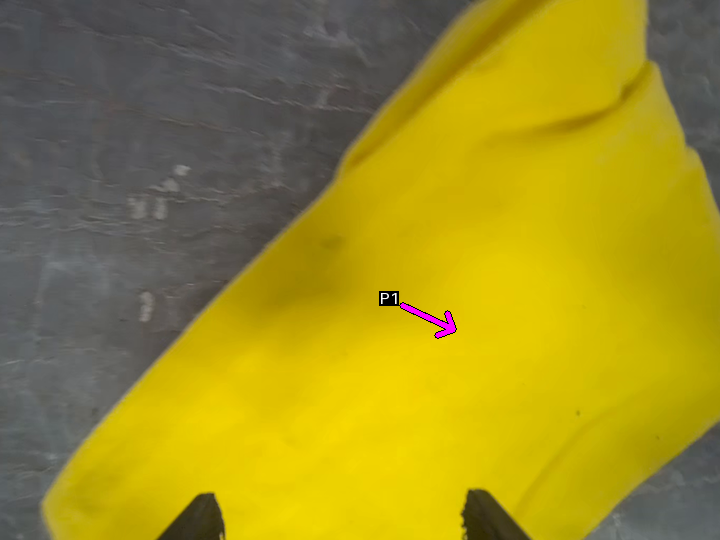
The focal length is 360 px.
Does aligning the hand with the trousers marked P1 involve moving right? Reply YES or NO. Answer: YES
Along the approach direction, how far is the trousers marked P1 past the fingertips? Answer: 0.092 meters
